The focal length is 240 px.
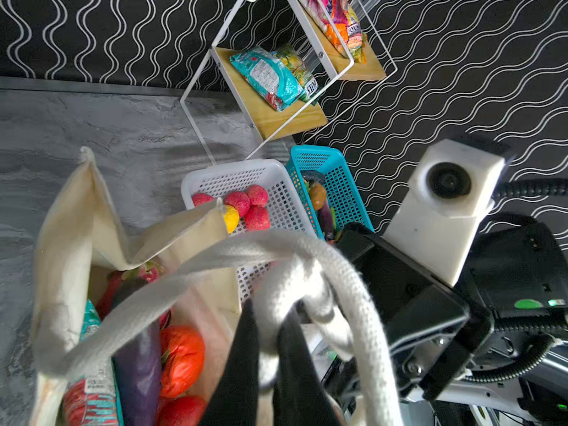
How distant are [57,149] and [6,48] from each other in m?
0.149

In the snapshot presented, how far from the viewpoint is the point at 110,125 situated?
1.403ft

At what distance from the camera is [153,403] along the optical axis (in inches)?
10.61

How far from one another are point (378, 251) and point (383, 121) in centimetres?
62.5

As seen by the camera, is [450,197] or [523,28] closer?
[450,197]

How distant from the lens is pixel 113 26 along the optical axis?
0.379 m

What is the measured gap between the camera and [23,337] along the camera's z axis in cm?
28.3

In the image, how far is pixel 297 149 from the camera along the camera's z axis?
24.59 inches

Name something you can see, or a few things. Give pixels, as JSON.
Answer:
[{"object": "magenta dragon fruit", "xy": [150, 272]}]

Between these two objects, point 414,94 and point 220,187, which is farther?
point 414,94

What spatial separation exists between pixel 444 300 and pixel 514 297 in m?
0.093

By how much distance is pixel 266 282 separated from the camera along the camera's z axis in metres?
0.082

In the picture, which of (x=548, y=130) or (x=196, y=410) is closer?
(x=196, y=410)

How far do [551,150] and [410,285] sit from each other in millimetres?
613

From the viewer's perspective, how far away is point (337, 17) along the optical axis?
1.126 feet

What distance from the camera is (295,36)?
2.114 ft

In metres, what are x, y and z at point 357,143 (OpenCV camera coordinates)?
(0.228, -0.204, 0.743)

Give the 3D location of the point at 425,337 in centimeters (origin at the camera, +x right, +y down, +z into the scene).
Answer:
(7.0, 5.7, 12.4)
